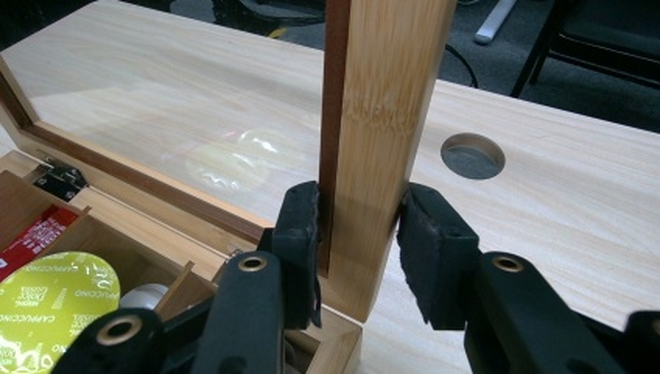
### Relative to pixel column 375, row 201, how far back does pixel column 168, row 42 sit? Tell me briefly.
31.6 centimeters more distance.

### Checking: how far is the green pod at pixel column 59, row 299 from pixel column 168, row 42? Tell me briefly.
My estimate is 34.7 centimeters.

### depth from camera for the green pod at pixel column 59, row 299
Tell me briefly.
About 14.5 centimeters.

### Along the viewing direction, how far away is pixel column 148, row 74? Tell me briefly.
About 36.6 centimeters from the camera.

### does pixel column 112, row 181 sit further than 39 centimeters away from the lens
no

